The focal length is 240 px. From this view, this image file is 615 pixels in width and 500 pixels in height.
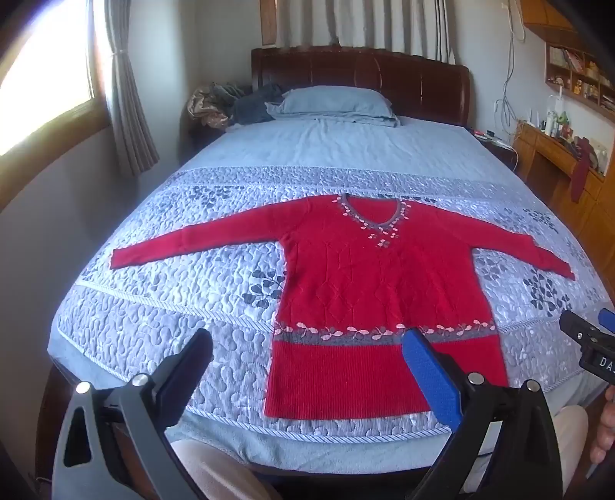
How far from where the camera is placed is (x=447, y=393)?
0.217ft

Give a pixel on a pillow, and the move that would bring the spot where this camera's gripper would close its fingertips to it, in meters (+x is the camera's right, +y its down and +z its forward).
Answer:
[334, 102], offset (0.179, -1.042, 1.114)

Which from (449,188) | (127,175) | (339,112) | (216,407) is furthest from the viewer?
(339,112)

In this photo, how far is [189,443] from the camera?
0.726 feet

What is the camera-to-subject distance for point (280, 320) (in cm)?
36.2

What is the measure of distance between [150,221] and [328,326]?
0.584 m

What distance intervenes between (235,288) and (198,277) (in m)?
0.087

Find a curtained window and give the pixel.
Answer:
(58, 96)

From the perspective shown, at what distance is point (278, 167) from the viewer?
0.828 metres

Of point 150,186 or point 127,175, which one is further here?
point 150,186

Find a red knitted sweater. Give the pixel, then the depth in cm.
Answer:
(369, 277), 43.4 cm

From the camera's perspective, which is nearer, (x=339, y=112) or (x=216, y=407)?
(x=216, y=407)

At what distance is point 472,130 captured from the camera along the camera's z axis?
1406 mm

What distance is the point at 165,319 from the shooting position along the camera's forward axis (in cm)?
35.4

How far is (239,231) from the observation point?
543mm

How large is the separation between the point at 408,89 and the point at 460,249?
1.654 m

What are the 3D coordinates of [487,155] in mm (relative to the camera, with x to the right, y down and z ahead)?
(1098, -647, 1010)

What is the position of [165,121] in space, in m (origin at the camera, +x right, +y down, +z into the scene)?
(-1.025, -1.019, 1.270)

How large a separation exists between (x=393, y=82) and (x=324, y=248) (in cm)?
174.0

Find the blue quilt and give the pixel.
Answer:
(173, 308)

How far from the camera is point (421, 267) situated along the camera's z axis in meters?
0.454
